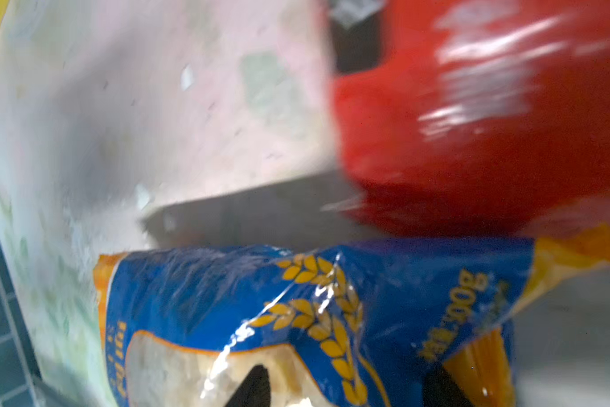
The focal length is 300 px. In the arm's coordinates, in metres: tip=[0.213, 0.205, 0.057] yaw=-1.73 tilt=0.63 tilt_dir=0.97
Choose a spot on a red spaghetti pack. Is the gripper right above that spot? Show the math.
Red spaghetti pack: pixel (543, 91)
Where the gripper would land: (337, 380)
Gap right in the image ≈ 0.045 m
Gap up in the image ≈ 0.082 m
Image right, in the arm's axes = (cos(yaw), sin(yaw)) = (cos(-1.73), sin(-1.73)) = (-0.159, -0.987)
Image up, in the arm's axes = (-sin(yaw), cos(yaw)) = (0.987, -0.159)
Move = gap right * image right + gap up * image up = 0.045 * (-0.159, -0.987) + 0.082 * (0.987, -0.159) = (0.074, -0.057) m
Target = tip + move = (0.213, 0.205) + (0.074, -0.057) = (0.287, 0.148) m
Distance to move = sqrt(0.074^2 + (-0.057)^2) = 0.093 m
Lined up (within 0.02 m)? 0.093 >= 0.02, so no
